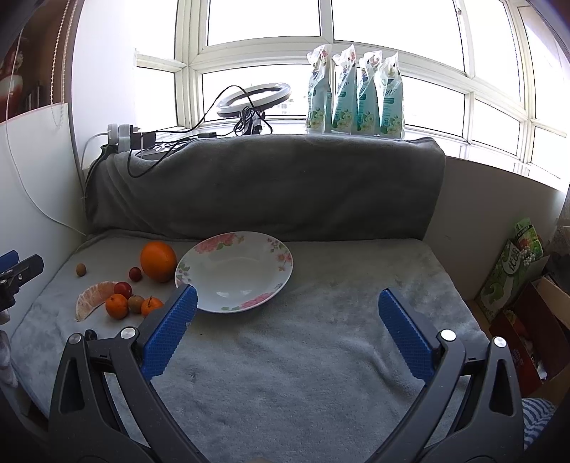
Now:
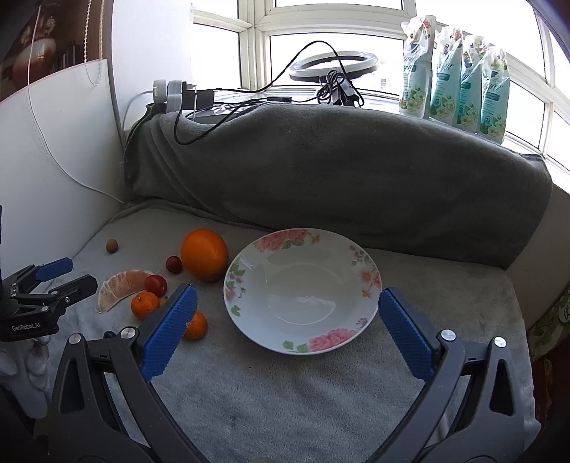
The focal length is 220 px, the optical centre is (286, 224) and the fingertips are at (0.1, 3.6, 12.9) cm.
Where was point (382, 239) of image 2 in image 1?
[297, 233]
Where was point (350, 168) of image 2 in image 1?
[258, 180]
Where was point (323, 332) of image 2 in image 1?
[251, 298]
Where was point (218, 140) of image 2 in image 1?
[161, 172]
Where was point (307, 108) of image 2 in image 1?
[223, 140]
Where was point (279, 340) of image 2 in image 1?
[218, 307]
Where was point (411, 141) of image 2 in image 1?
[301, 152]
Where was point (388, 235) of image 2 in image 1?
[300, 228]
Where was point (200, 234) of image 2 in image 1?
[153, 244]
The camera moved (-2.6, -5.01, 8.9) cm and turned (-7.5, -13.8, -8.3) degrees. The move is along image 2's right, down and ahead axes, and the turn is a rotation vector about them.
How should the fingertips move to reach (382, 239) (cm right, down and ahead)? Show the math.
Match in image 1: (297, 233)
Lens distortion: too large to triangulate
Estimated depth ≈ 30.7 cm
Right of the camera ≈ 14.3 cm
Down from the camera ≈ 2.1 cm
From the fingertips = (right, down, depth) - fingertips = (14.3, 2.1, 30.7) - (0.1, 3.6, 12.9) = (14.2, -1.5, 17.8) cm
Is that point where the fingertips would close? no
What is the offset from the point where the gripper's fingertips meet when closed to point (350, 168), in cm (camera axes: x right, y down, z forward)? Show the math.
Match in image 1: (258, 180)
Lens distortion: too large to triangulate
Estimated depth ≈ 25.6 cm
Right of the camera ≈ 7.9 cm
Down from the camera ≈ -6.9 cm
From the fingertips = (right, down, depth) - fingertips = (7.9, -6.9, 25.6) - (0.1, 3.6, 12.9) = (7.8, -10.5, 12.7) cm
Is that point where the fingertips would close? no
